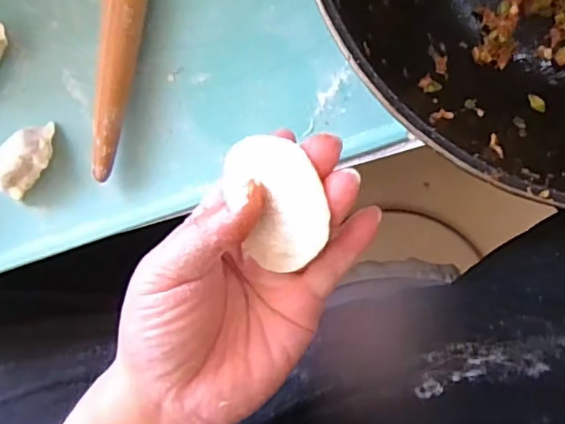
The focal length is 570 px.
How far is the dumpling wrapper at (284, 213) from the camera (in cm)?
22.3
